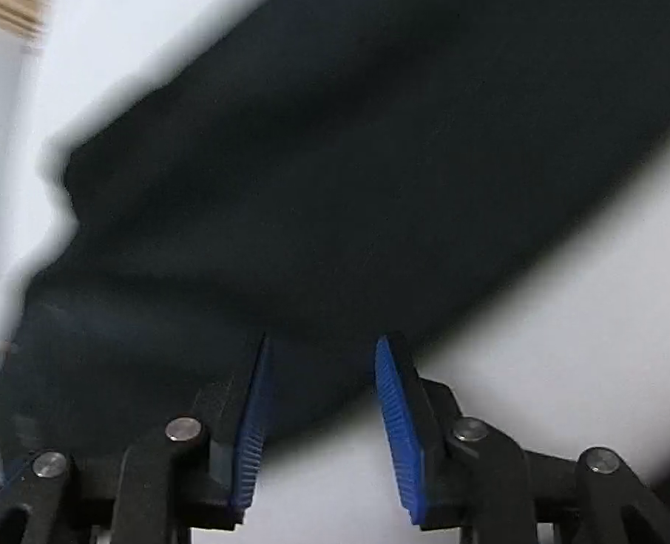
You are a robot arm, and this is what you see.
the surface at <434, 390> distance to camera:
99 mm
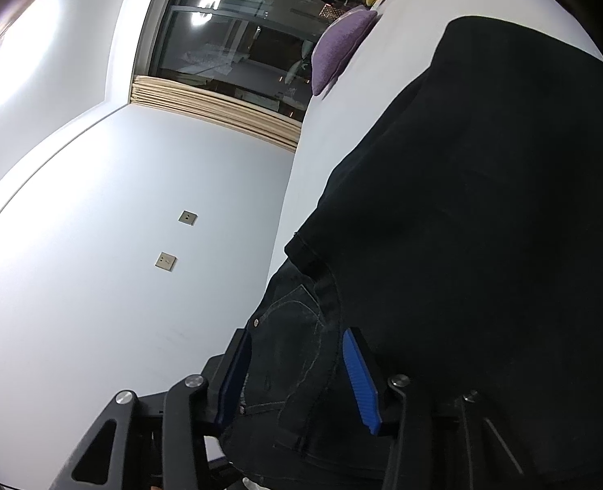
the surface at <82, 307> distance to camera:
897 mm
